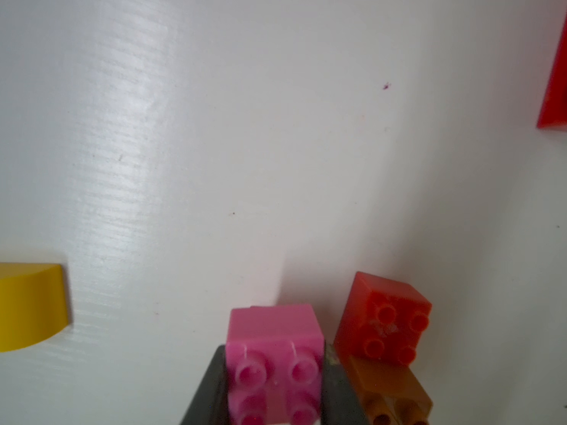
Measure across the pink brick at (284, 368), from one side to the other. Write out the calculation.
Physical span ≈ 3.0 cm
Edges: (227, 371), (321, 367)
Apparent span = √((321 − 227)² + (371 − 367)²) = 94 px
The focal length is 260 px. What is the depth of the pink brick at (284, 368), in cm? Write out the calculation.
Distance from the camera = focal length × physical span / apparent span = 260 × 3.0 / 94 = 8.3 cm
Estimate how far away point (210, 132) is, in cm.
11.4
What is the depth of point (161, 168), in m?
0.116
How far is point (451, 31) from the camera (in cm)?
11.1
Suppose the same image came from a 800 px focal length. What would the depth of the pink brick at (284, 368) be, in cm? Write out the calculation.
Distance from the camera = focal length × physical span / apparent span = 800 × 3.0 / 94 = 25.5 cm
